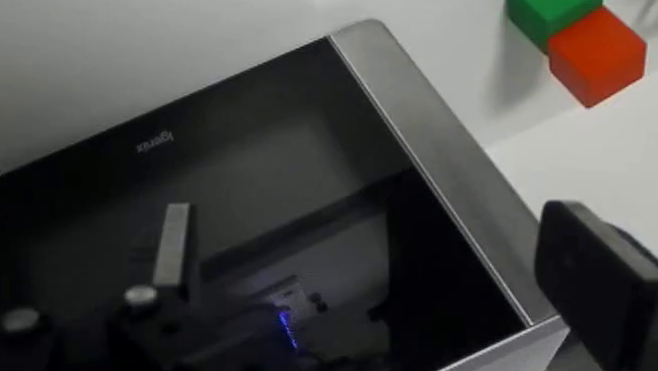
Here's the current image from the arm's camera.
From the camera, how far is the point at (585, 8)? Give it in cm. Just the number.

50.5

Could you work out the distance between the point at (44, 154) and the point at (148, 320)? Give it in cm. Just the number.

40.3

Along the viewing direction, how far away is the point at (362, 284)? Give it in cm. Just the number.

39.7

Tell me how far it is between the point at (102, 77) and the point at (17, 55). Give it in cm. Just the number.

6.0

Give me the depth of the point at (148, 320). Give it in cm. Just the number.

10.8

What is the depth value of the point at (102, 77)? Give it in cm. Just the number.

43.9

